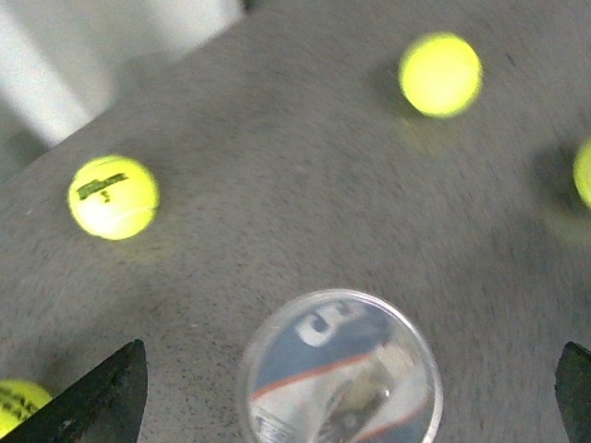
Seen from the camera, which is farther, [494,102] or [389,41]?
[389,41]

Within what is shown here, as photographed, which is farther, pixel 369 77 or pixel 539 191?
pixel 369 77

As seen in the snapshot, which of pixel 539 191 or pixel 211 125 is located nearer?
pixel 539 191

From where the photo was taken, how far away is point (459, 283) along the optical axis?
410 millimetres

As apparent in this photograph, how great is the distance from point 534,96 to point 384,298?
24.8cm

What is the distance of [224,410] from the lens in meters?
0.381

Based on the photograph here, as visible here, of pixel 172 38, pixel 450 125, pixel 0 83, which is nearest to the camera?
pixel 0 83

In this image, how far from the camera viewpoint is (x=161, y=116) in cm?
50.2

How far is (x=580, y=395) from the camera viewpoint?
0.090 m

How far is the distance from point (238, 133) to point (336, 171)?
0.103 m

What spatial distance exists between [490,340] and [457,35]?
0.308 metres

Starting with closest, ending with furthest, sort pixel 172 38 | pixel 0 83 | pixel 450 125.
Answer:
pixel 0 83
pixel 450 125
pixel 172 38

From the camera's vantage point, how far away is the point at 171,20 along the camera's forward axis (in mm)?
493

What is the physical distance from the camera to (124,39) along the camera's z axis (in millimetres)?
480

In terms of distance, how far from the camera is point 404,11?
53.7 cm

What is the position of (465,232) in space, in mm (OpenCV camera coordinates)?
(145, 10, 429)

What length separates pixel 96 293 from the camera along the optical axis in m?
0.427

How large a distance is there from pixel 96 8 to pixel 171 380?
1.046 feet

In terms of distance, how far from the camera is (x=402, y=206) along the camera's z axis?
444 mm

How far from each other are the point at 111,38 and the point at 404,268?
333 mm

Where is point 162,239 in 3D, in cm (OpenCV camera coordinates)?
(-11.8, 1.6, 44.6)

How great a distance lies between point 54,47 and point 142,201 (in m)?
0.145

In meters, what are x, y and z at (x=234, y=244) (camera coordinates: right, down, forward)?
(-0.053, 0.020, 0.440)
